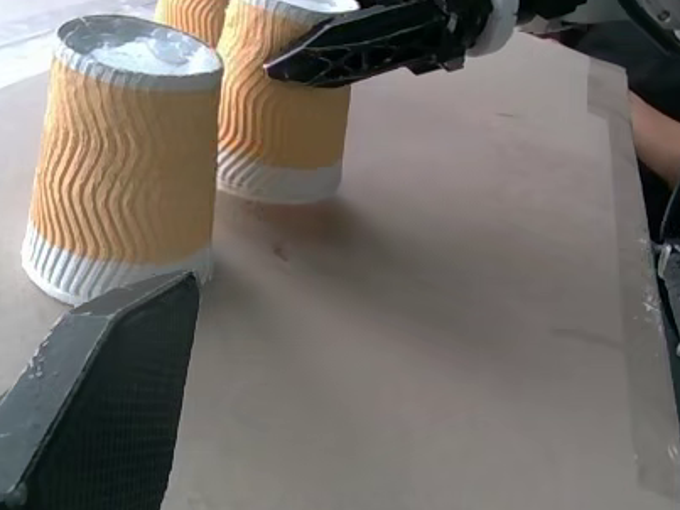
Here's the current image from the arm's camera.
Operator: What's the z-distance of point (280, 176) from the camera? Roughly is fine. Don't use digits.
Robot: thirty-one centimetres
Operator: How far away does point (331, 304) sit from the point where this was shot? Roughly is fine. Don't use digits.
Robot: twenty-seven centimetres
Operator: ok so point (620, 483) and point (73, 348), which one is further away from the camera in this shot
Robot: point (620, 483)
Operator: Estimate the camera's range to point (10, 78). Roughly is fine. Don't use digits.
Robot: thirty-six centimetres
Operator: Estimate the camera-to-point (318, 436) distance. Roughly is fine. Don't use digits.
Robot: twenty-one centimetres
